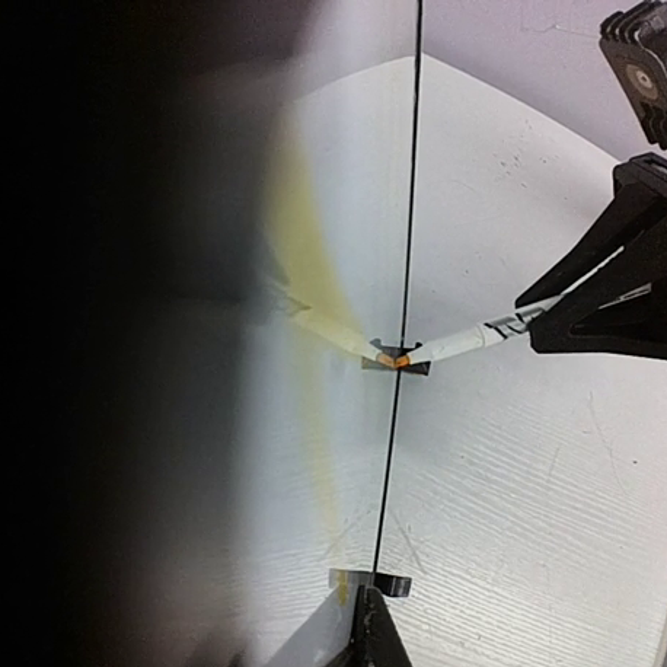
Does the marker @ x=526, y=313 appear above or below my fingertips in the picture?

above

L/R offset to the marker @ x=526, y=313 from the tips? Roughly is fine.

7 cm to the right

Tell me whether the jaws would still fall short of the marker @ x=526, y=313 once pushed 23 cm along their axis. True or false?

false

